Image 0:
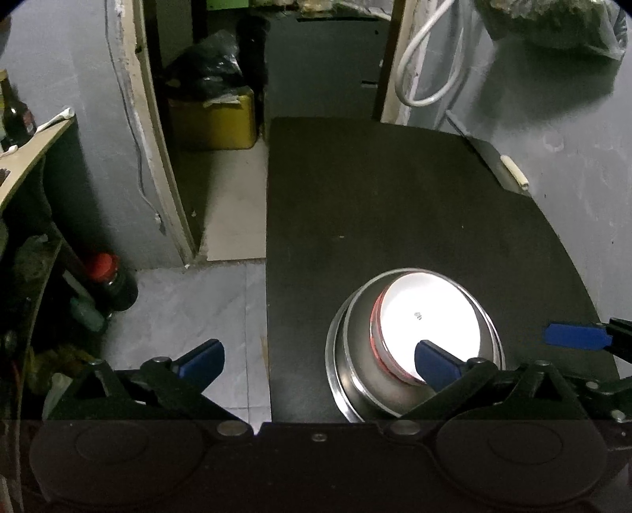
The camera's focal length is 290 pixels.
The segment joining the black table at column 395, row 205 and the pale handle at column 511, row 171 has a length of 31.9 cm.
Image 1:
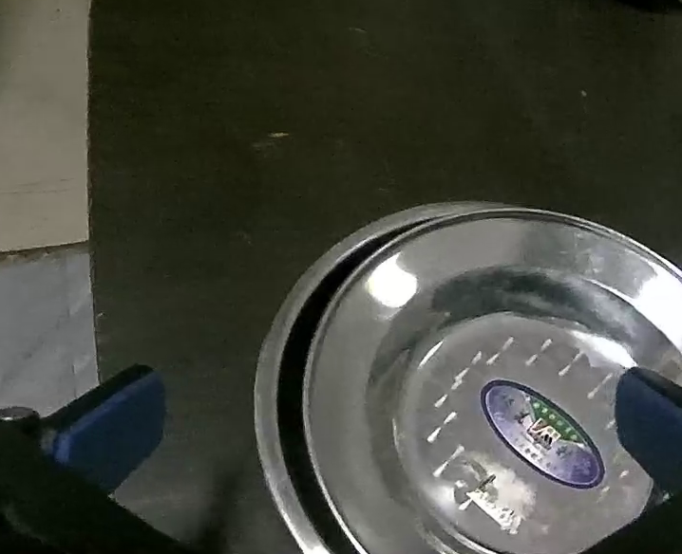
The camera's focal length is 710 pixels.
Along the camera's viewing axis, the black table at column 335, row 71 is 34.7 cm out.
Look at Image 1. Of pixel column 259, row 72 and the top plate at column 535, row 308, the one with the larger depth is pixel column 259, row 72.
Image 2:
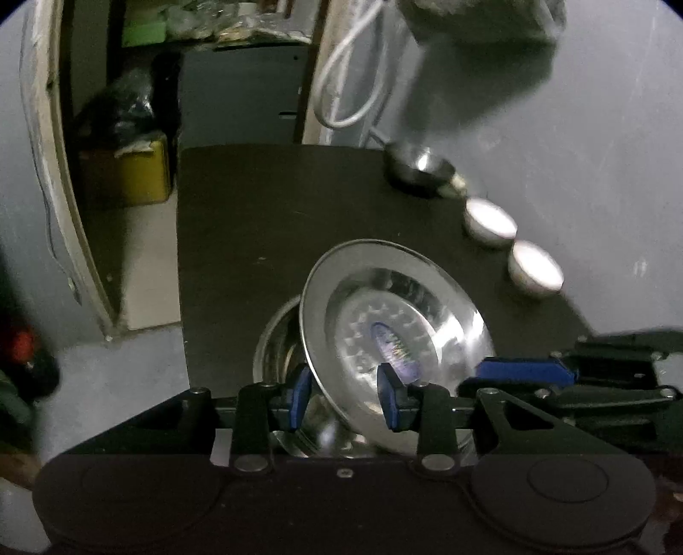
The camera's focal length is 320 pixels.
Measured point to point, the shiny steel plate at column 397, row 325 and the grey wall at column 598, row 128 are 40.8 cm apart.
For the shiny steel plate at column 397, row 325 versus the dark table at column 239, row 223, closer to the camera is the shiny steel plate.
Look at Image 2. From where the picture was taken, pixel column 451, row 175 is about 48.0 cm away.
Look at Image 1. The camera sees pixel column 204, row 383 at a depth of 23.9 cm.
